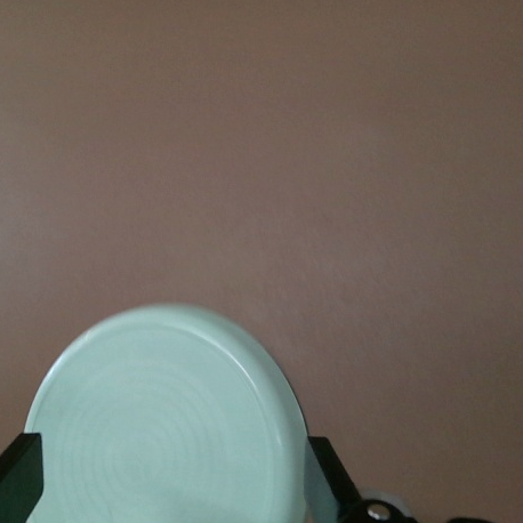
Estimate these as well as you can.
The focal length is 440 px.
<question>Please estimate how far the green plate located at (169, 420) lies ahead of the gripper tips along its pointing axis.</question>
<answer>approx. 7 cm</answer>
